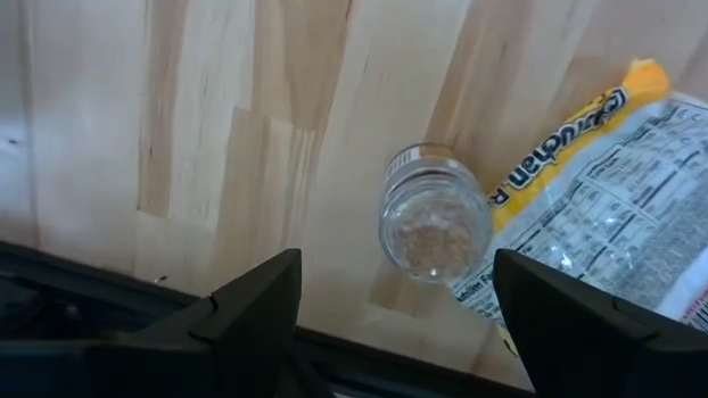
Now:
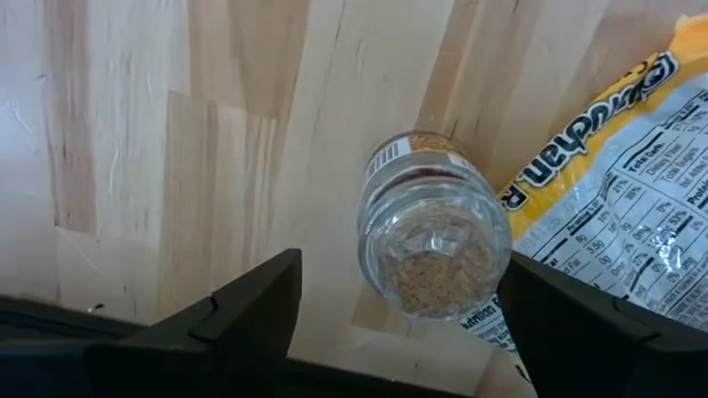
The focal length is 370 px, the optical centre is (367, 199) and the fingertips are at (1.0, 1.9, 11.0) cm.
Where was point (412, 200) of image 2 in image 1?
[419, 191]
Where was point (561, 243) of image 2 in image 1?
[536, 233]
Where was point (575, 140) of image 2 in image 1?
[547, 153]
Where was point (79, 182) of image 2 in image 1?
[159, 176]
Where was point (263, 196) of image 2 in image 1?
[301, 190]
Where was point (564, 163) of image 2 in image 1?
[538, 170]
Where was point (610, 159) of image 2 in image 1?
[577, 169]
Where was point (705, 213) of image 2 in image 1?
[645, 212]
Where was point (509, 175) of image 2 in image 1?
[497, 179]
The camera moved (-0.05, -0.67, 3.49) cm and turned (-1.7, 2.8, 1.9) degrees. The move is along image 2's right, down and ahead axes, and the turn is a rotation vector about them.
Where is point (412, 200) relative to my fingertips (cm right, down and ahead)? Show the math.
Same point in image 1: (419, 191)
Lens distortion: small
Without the rotation = (419, 191) rotated by (1.7, -2.8, -1.9) degrees = (400, 179)
Disparity in y = 179 - 200 = -21 px
Pixels from centre = 179 - 199 = -20 px
Depth = (focal length × move down - pixels from centre × move ahead) / disparity = (370 × (-0.67) - (-20) × 3.49) / (-21) = (-247.9 - (-69.8)) / (-21) = -178.1 / (-21) = 8.5 cm
Right of the camera = (x - centre x) × depth / focal length = (412 - 367) × 8.5 / 370 = 1.0 cm
Down from the camera = (y - centre y) × depth / focal length = (200 - 199) × 8.5 / 370 = 0.0 cm
From the fingertips = (right, down, depth) - fingertips = (1.0, 0.0, 8.5) - (1.0, 1.9, 11.0) = (0.0, -1.9, -2.5) cm
Would closing now pinch that exact spot? no
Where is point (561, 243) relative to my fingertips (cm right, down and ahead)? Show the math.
Same point in image 1: (536, 233)
Lens distortion: small
Without the rotation = (536, 233) rotated by (1.7, -2.8, -1.9) degrees = (515, 216)
Disparity in x = 515 - 561 = -46 px
Pixels from centre = 515 - 367 = 148 px
Depth = (focal length × move right - pixels from centre × move ahead) / disparity = (370 × (-0.05) - 148 × 3.49) / (-46) = (-18.5 - 516.52) / (-46) = -535.02 / (-46) = 11.6 cm
Right of the camera = (x - centre x) × depth / focal length = (561 - 367) × 11.6 / 370 = 6.1 cm
Down from the camera = (y - centre y) × depth / focal length = (243 - 199) × 11.6 / 370 = 1.4 cm
From the fingertips = (right, down, depth) - fingertips = (6.1, 1.4, 11.6) - (1.0, 1.9, 11.0) = (5.1, -0.5, 0.6) cm
Would closing now pinch that exact spot? no
